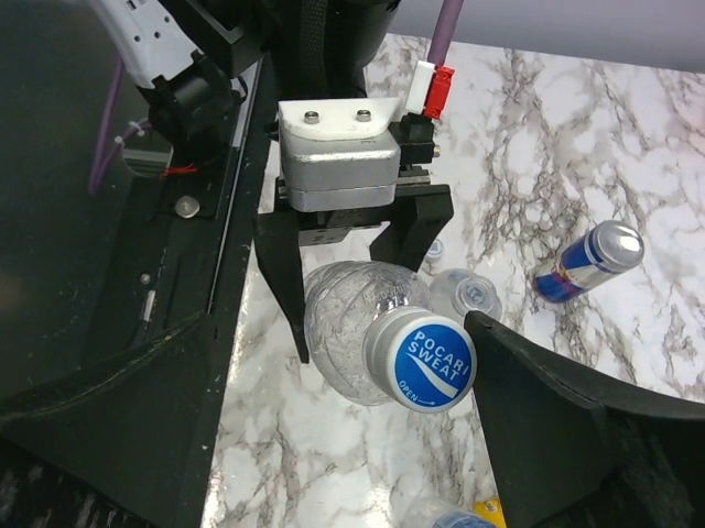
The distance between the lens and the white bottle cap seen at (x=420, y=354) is 12.5 cm.
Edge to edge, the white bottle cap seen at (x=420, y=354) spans 3.8 cm.
